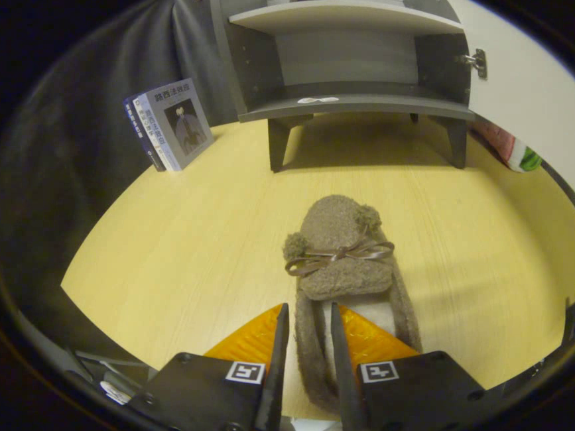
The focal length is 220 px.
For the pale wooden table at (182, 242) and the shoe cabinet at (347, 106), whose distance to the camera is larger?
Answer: That would be the pale wooden table.
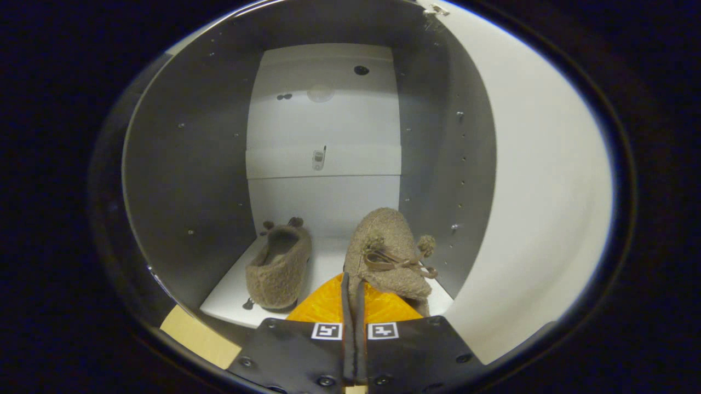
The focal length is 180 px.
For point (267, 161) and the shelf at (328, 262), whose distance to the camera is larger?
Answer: That would be point (267, 161).
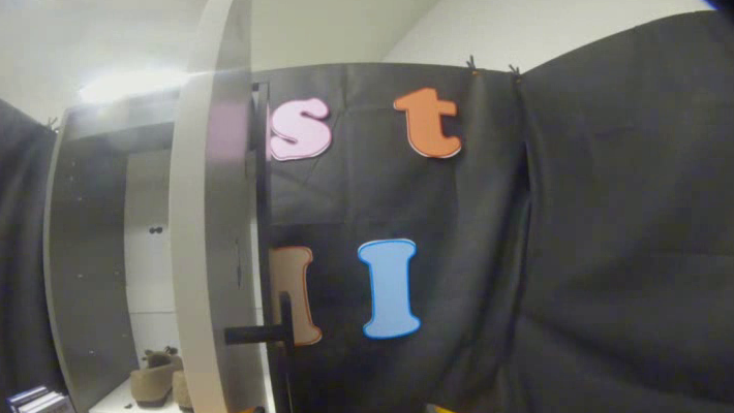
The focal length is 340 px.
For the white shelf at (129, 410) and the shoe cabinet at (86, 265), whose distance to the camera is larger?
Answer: That would be the shoe cabinet.
